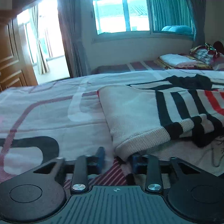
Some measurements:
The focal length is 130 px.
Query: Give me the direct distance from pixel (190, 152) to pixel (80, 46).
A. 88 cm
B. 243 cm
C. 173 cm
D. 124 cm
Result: C.
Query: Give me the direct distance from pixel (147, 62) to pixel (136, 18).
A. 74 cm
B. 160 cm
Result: A.
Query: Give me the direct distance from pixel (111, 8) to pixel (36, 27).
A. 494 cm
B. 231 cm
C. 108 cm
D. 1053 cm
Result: B.
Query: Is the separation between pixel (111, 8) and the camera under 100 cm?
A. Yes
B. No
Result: B.
